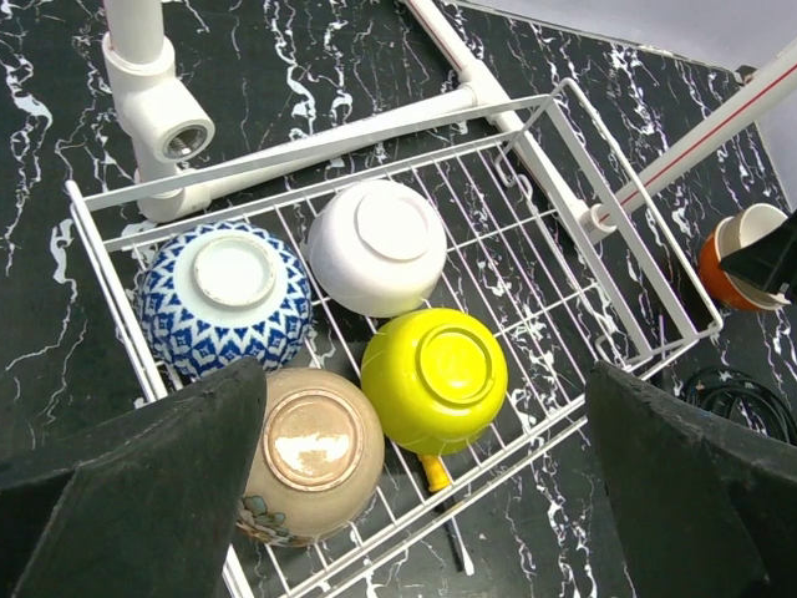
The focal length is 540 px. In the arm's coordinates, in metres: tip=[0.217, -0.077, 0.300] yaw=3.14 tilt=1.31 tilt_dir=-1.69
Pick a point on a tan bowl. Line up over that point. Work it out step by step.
Tan bowl: at (319, 455)
Where the gripper would land: (300, 453)
Error right in the picture ≈ 0.010 m
Error up in the picture ≈ 0.000 m
Picture right, in the arm's axes = (cos(yaw), sin(yaw)) = (cos(3.14), sin(3.14)) = (-1.000, 0.002)
Picture up, in the arm's axes = (-sin(yaw), cos(yaw)) = (-0.002, -1.000)
Move = error right × picture right + error up × picture up = 0.010 × (-1.000, 0.002) + 0.000 × (-0.002, -1.000) = (-0.010, 0.000) m
Goal = tip + move = (0.217, -0.077) + (-0.010, 0.000) = (0.207, -0.077) m
Length of the move = √((-0.010)² + 0.000²) = 0.010 m
Lined up before the move (within 0.02 m)? 0.010 < 0.02, so yes
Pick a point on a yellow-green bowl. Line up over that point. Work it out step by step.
Yellow-green bowl: at (432, 361)
Where the gripper would land: (300, 453)
Error right in the picture ≈ 0.085 m
Error up in the picture ≈ 0.067 m
Picture right, in the arm's axes = (cos(yaw), sin(yaw)) = (cos(3.14), sin(3.14)) = (-1.000, 0.002)
Picture up, in the arm's axes = (-sin(yaw), cos(yaw)) = (-0.002, -1.000)
Move = error right × picture right + error up × picture up = 0.085 × (-1.000, 0.002) + 0.067 × (-0.002, -1.000) = (-0.085, -0.067) m
Goal = tip + move = (0.217, -0.077) + (-0.085, -0.067) = (0.132, -0.144) m
Length of the move = √((-0.085)² + (-0.067)²) = 0.108 m
Lined up before the move (within 0.02 m)? 0.108 ≥ 0.02, so no
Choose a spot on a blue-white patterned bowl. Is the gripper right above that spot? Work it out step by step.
Blue-white patterned bowl: at (223, 293)
Where the gripper would land: (300, 453)
Error right in the picture ≈ -0.054 m
Error up in the picture ≈ 0.092 m
Picture right, in the arm's axes = (cos(yaw), sin(yaw)) = (cos(3.14), sin(3.14)) = (-1.000, 0.002)
Picture up, in the arm's axes = (-sin(yaw), cos(yaw)) = (-0.002, -1.000)
Move = error right × picture right + error up × picture up = -0.054 × (-1.000, 0.002) + 0.092 × (-0.002, -1.000) = (0.054, -0.092) m
Goal = tip + move = (0.217, -0.077) + (0.054, -0.092) = (0.271, -0.169) m
Length of the move = √(0.054² + (-0.092)²) = 0.107 m
Lined up (within 0.02 m)? 0.107 ≥ 0.02, so no
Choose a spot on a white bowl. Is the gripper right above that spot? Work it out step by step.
White bowl: at (374, 254)
Where the gripper would land: (300, 453)
Error right in the picture ≈ 0.040 m
Error up in the picture ≈ 0.142 m
Picture right, in the arm's axes = (cos(yaw), sin(yaw)) = (cos(3.14), sin(3.14)) = (-1.000, 0.002)
Picture up, in the arm's axes = (-sin(yaw), cos(yaw)) = (-0.002, -1.000)
Move = error right × picture right + error up × picture up = 0.040 × (-1.000, 0.002) + 0.142 × (-0.002, -1.000) = (-0.040, -0.142) m
Goal = tip + move = (0.217, -0.077) + (-0.040, -0.142) = (0.177, -0.219) m
Length of the move = √((-0.040)² + (-0.142)²) = 0.148 m
Lined up (within 0.02 m)? 0.148 ≥ 0.02, so no
